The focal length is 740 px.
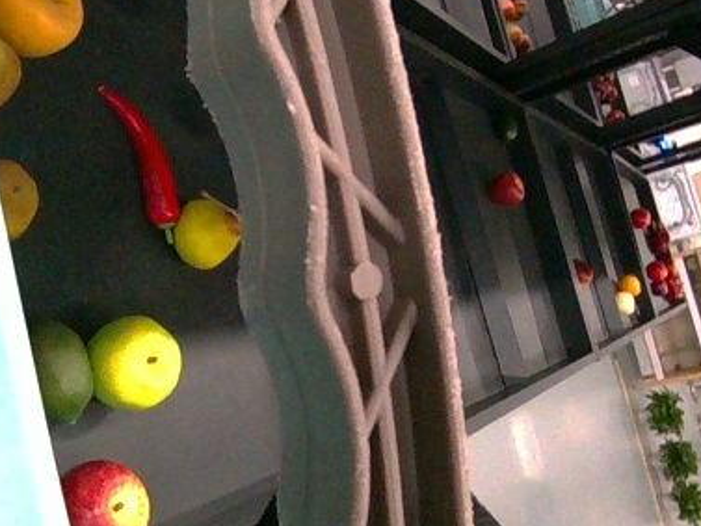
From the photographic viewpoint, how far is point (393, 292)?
0.073 m

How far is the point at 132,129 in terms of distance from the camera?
70.6 cm

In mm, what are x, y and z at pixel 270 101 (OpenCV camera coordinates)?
(-7, -15, 69)

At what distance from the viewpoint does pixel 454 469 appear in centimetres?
7.0

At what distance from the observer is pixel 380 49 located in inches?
2.89

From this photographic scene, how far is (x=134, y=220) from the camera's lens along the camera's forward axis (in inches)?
26.99

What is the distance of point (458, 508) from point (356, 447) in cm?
1.4

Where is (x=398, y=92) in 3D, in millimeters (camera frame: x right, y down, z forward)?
(5, -16, 73)

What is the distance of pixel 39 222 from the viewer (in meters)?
0.593

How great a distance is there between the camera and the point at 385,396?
0.068 m

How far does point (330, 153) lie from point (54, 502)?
0.215 metres

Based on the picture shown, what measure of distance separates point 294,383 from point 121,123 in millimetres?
692

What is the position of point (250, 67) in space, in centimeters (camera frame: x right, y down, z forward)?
(-0.9, -1.8, 7.0)

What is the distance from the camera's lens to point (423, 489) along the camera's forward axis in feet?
0.233

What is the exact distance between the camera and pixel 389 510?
66mm

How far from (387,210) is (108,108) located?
2.246ft
